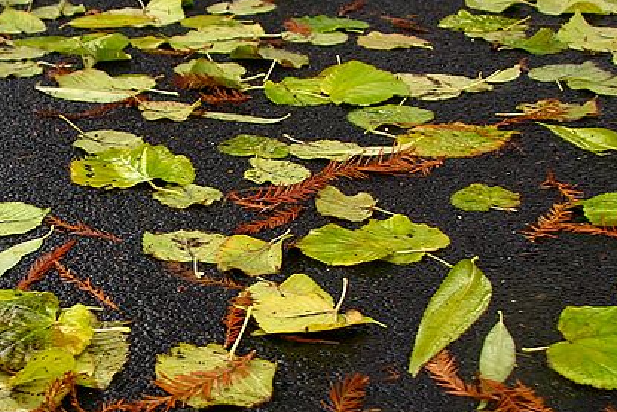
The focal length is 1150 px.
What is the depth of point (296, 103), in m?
0.940
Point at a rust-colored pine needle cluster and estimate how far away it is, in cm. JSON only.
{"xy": [332, 176], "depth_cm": 79.5}
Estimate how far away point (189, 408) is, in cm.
57.7
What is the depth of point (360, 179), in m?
0.797
